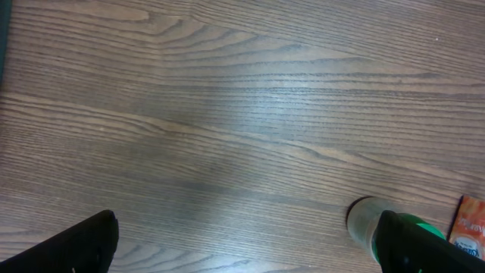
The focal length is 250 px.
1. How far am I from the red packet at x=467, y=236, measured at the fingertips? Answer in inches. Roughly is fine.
15
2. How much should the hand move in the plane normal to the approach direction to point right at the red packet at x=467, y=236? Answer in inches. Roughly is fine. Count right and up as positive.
11, -7
